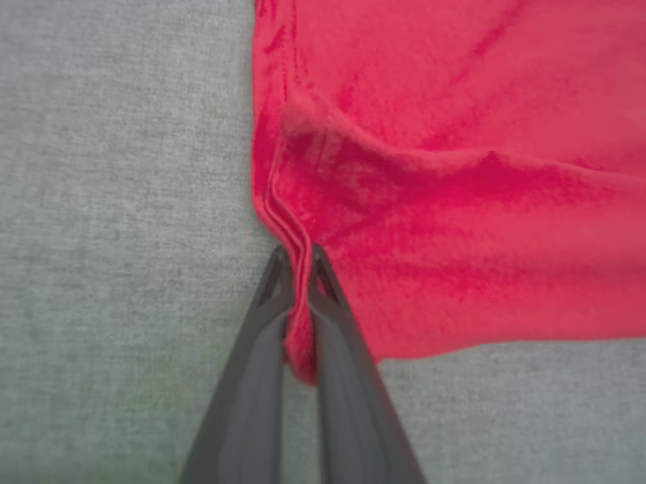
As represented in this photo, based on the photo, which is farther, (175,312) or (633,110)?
(633,110)

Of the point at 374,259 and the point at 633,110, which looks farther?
the point at 633,110

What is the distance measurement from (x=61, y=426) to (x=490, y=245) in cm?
13.6

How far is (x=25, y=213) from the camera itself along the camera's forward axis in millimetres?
90

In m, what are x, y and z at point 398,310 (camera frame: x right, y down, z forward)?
(0.023, 0.021, 0.103)

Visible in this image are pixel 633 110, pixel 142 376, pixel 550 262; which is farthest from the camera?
pixel 633 110

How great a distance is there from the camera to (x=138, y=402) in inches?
3.45

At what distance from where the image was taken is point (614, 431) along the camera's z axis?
11.6 cm

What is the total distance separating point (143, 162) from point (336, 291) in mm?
72

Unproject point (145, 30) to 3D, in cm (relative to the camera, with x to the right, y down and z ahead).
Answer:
(-6.2, -7.5, 10.9)

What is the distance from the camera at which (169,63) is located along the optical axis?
4.22 inches

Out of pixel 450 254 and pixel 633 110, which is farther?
pixel 633 110

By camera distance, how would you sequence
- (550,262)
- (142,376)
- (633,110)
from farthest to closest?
(633,110) → (550,262) → (142,376)

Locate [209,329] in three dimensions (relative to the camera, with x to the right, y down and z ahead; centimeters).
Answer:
(-3.3, 2.5, 9.4)

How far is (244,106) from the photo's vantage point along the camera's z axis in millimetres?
109

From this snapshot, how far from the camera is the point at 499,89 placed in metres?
0.129

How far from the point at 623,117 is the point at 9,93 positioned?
0.232 metres

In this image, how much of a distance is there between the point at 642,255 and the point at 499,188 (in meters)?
0.060

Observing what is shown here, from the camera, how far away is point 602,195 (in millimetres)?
125

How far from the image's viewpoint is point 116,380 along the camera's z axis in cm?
8.7

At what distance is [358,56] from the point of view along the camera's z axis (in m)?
0.121

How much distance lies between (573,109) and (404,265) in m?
0.104

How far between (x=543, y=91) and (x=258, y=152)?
0.391 ft
